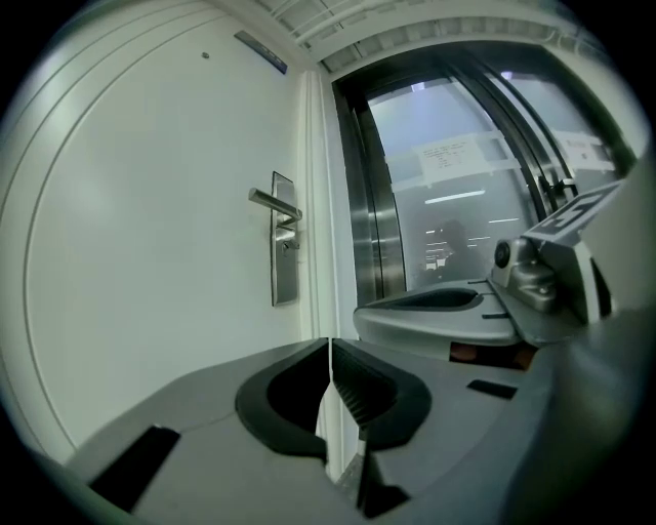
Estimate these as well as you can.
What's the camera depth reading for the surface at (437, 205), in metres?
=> 0.602 metres
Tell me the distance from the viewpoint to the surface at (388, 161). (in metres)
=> 0.726 metres
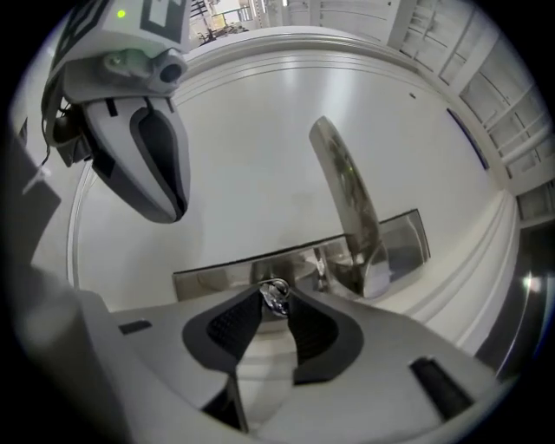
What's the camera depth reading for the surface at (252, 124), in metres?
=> 0.182 metres
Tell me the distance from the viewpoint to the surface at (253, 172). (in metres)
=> 0.162 metres
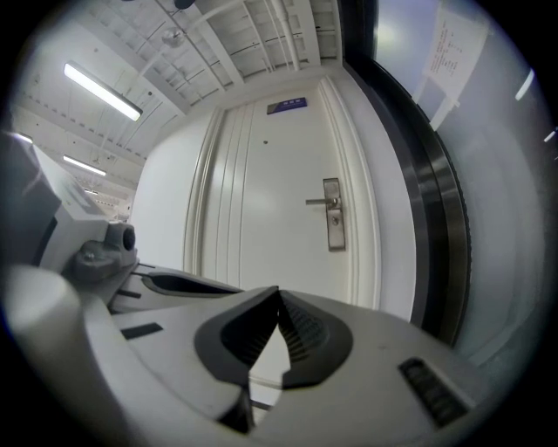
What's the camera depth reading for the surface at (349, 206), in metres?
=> 0.523 metres
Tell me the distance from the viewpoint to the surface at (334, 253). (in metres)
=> 0.528 metres
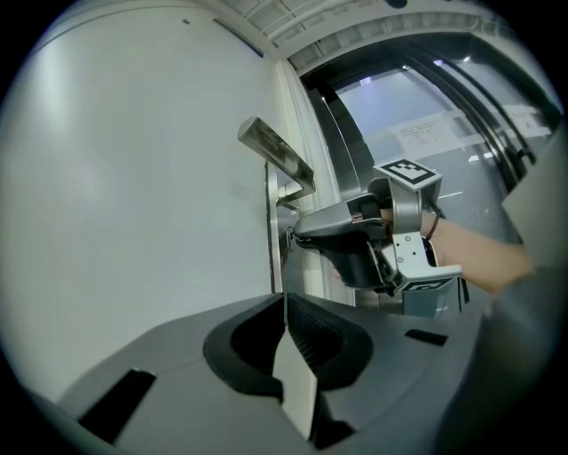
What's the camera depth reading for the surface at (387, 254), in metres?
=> 0.105 metres
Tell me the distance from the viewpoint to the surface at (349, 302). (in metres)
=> 0.263 metres
